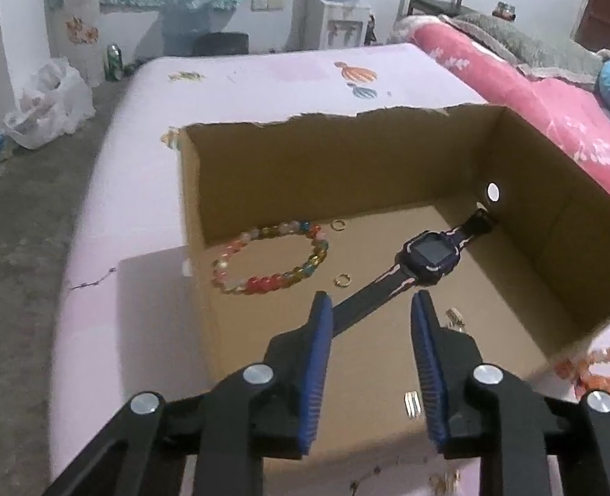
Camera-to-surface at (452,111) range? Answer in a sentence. I'd estimate 0.298m.
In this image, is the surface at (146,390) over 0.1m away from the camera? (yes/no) Yes.
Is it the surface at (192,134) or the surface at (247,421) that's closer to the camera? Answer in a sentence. The surface at (247,421) is the nearer one.
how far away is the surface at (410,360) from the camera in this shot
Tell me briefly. Around 0.257m.
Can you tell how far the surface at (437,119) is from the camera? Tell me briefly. Estimated at 0.298m.
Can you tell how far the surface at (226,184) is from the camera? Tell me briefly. Roughly 0.283m from the viewpoint.
